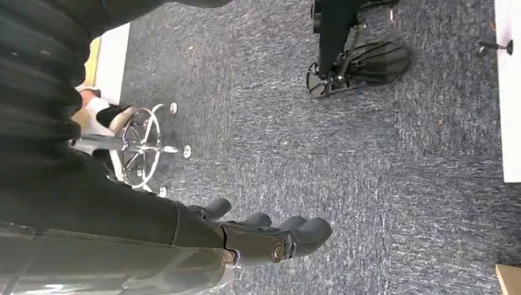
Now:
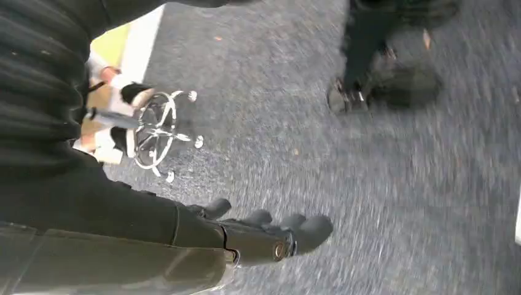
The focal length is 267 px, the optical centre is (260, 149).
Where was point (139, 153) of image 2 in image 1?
[127, 174]
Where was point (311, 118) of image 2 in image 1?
[294, 107]
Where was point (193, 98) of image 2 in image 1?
[174, 110]
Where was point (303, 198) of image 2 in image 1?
[300, 185]
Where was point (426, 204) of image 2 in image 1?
[417, 166]
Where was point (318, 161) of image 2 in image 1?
[308, 146]
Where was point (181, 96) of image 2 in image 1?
[161, 109]
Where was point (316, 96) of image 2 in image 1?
[295, 84]
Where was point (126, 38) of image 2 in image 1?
[96, 63]
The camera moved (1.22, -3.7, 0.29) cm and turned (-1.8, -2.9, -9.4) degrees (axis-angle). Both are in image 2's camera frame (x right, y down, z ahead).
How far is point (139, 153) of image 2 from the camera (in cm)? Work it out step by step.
In image 1: (127, 174)
Lens distortion: small
With the camera's turn undone = (127, 174) rotated by (1.8, 2.9, 9.4) degrees = (142, 145)
Shift in y = 145 - 153 = -8 px, too small to triangulate
Depth ~ 130.1 cm
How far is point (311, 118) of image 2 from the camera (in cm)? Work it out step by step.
In image 1: (294, 107)
Lens distortion: small
With the camera's turn undone = (294, 107) rotated by (1.8, 2.9, 9.4) degrees = (315, 105)
Shift in y = 105 - 118 = -13 px
Pixels from centre = 105 - 149 = -44 px
Depth = (focal length * move down - pixels from centre * move ahead) / shift = (267 * (-3.7) - (-44) * 0.29) / (-13) = (-987.9 - (-12.76)) / (-13) = -975.14 / (-13) = 75.0 cm
